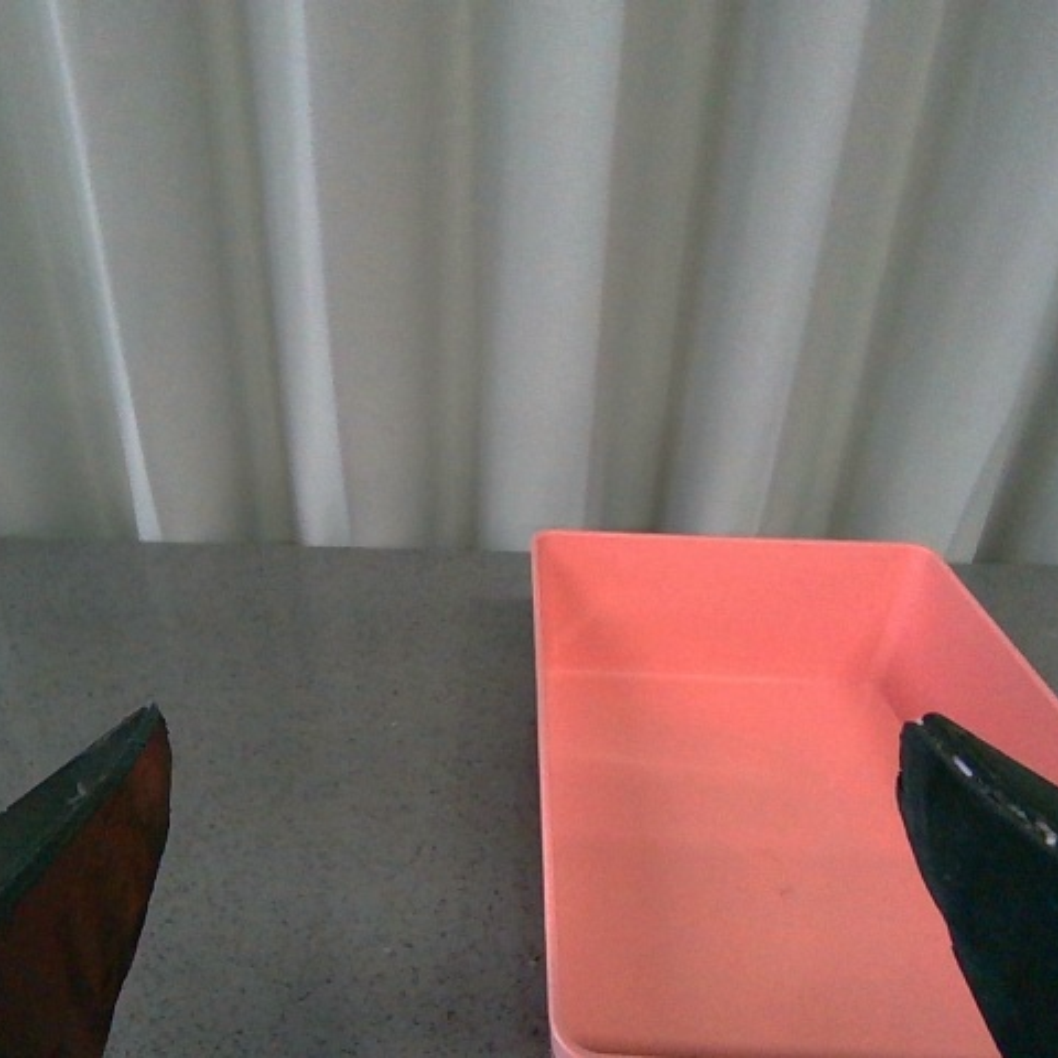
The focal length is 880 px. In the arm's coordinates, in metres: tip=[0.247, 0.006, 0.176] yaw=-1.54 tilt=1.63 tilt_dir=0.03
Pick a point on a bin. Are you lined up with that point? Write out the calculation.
Bin: pixel (735, 796)
Spot straight below the gripper: below the picture
Offset right in the picture ≈ 0.147 m
Offset up in the picture ≈ 0.296 m
Picture right, in the arm's axes = (cos(yaw), sin(yaw)) = (cos(-1.54), sin(-1.54)) = (0.031, -1.000)
Picture up, in the arm's axes = (-sin(yaw), cos(yaw)) = (1.000, 0.031)
Move = offset right × picture right + offset up × picture up = 0.147 × (0.031, -1.000) + 0.296 × (1.000, 0.031) = (0.301, -0.138) m
Goal = tip + move = (0.247, 0.006) + (0.301, -0.138) = (0.548, -0.132) m
Length of the move = √(0.301² + (-0.138)²) = 0.331 m
Lined up (within 0.02 m)? 0.331 ≥ 0.02, so no
